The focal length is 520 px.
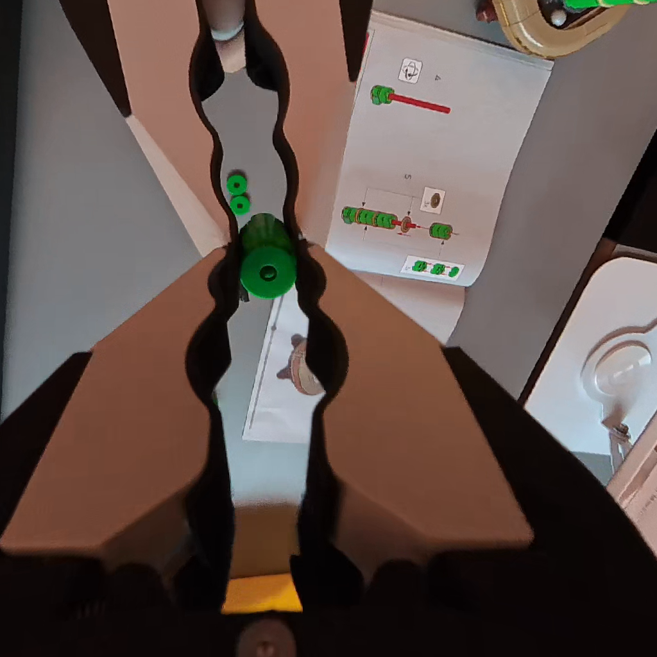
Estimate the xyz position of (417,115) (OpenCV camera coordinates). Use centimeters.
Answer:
(6.8, -16.8, 40.5)

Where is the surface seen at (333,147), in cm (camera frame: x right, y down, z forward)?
(0.1, -5.5, 15.2)

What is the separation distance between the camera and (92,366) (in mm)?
88

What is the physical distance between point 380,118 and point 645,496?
1.195 feet

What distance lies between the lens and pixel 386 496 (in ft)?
0.236

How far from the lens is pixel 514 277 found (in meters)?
0.502

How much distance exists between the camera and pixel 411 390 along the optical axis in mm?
89

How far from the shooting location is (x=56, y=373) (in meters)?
0.086

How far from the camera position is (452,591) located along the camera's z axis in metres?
0.065

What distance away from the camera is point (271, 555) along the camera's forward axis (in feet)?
1.977

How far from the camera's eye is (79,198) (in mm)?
369

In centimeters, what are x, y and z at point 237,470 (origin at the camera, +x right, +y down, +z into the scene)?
(-9.6, 14.3, 53.3)

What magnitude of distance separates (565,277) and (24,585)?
1.743 ft

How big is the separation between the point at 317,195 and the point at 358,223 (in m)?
0.279

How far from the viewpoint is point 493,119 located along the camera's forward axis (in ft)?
1.382
